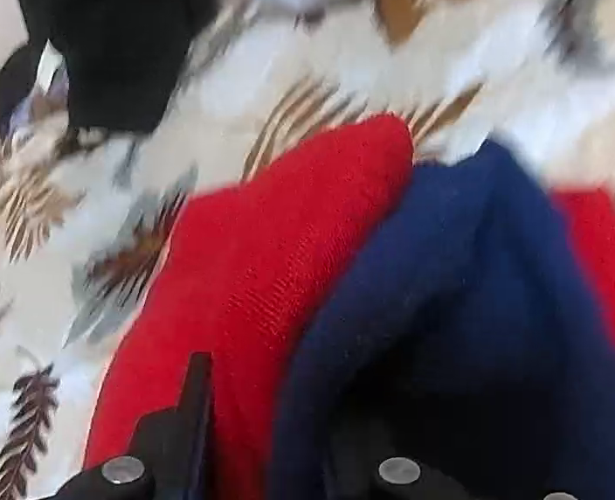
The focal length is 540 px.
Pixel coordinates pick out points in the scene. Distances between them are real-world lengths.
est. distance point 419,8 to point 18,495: 17 inches.
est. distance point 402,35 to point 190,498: 12 inches.
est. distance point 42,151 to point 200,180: 12 inches.
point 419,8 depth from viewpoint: 13 inches.
